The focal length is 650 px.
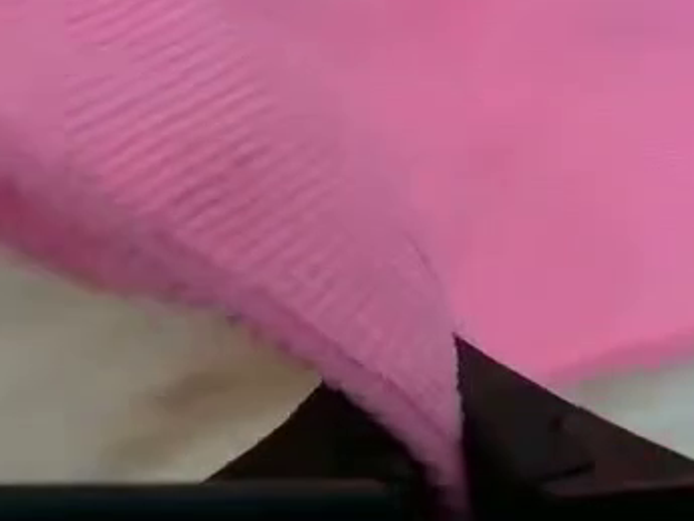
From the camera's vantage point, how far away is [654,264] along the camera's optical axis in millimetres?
217

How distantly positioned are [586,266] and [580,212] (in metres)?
0.017

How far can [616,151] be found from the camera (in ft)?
0.709

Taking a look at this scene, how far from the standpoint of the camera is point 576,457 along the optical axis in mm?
61

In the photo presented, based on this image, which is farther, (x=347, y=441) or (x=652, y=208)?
(x=652, y=208)

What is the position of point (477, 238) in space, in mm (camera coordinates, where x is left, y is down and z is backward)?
(-39, -7, -198)

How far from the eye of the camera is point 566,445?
0.064m

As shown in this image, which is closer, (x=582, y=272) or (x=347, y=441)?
(x=347, y=441)

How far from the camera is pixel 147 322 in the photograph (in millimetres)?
175

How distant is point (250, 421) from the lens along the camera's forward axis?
18.2cm

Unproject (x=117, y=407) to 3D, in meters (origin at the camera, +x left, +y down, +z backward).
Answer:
(0.061, 0.039, -0.171)

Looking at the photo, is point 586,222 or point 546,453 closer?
point 546,453

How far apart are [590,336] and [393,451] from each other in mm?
161

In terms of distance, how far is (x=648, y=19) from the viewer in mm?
224

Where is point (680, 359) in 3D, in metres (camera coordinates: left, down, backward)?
(-0.114, 0.034, -0.225)

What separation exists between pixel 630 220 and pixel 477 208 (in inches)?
2.20

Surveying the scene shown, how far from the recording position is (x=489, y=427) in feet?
0.226

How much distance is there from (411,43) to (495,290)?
79 millimetres

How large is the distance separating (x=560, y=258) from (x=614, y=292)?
2.3 centimetres

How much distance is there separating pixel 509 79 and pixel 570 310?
2.96 inches

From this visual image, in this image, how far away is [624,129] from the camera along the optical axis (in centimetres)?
21.8
